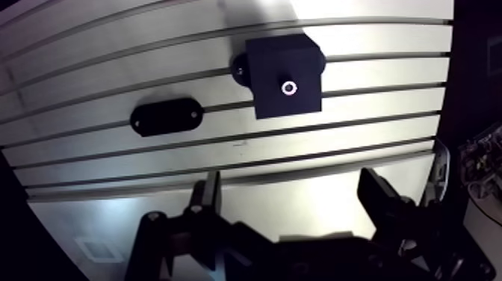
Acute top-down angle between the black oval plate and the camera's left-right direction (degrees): 4
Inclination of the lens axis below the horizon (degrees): 57
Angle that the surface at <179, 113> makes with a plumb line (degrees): 63
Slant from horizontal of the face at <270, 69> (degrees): 1
